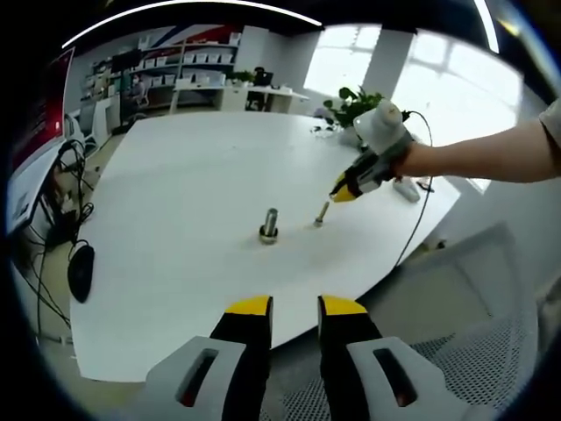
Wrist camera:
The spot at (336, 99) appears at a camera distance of 3.538 meters.
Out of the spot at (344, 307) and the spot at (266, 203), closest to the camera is the spot at (344, 307).
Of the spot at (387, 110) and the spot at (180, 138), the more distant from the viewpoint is the spot at (180, 138).
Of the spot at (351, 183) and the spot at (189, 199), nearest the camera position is the spot at (351, 183).
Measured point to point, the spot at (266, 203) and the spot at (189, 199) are 0.180 meters apart.
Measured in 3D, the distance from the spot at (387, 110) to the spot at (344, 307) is 0.234 meters.
